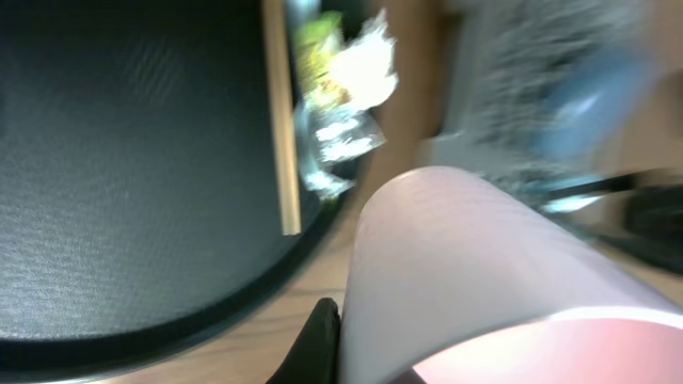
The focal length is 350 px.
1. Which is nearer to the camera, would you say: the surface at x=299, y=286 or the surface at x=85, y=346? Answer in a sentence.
The surface at x=85, y=346 is nearer the lens.
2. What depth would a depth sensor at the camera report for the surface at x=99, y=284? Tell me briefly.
Close to 20.3 centimetres.
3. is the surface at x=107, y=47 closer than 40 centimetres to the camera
yes
